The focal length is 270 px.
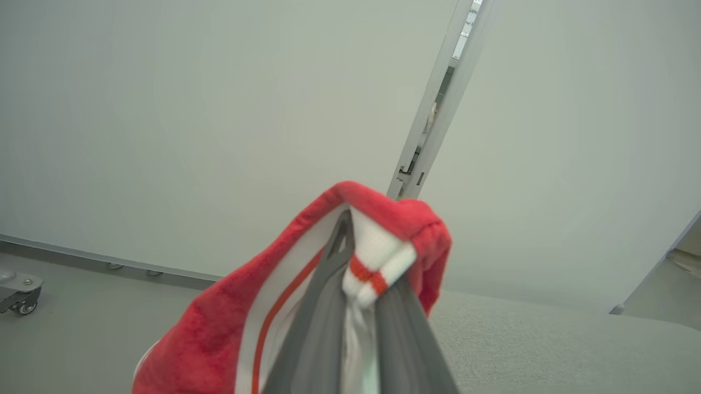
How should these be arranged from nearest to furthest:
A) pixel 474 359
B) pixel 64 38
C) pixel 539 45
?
pixel 474 359 → pixel 64 38 → pixel 539 45

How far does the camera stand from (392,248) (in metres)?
0.08

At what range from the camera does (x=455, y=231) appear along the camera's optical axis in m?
0.73

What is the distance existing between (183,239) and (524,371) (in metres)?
0.73

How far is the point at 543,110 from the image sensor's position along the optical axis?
620 mm

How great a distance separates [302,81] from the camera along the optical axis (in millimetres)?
550

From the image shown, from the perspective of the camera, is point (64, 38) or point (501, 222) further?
point (501, 222)

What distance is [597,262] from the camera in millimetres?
826

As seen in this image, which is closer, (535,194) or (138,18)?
(138,18)

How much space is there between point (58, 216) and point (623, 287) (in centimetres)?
169.2

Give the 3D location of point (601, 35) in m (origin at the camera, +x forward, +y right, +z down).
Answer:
(0.563, 0.562, -0.360)

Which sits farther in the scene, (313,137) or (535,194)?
(535,194)

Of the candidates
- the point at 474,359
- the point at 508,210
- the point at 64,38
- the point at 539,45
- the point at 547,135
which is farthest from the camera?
the point at 508,210

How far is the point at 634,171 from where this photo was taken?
2.317 feet

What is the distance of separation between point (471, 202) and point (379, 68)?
0.41 metres

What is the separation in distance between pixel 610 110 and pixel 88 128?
119.7 centimetres

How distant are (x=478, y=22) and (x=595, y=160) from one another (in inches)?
19.07

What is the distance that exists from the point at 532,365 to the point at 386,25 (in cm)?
62.3

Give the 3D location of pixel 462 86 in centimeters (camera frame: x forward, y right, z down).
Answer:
(58.8, 24.9, -24.5)

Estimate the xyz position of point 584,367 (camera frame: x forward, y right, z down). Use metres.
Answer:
(0.375, 0.345, 0.253)

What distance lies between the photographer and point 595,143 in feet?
2.18

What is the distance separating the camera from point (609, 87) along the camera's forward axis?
2.000ft

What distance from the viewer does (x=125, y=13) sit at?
1.518 ft
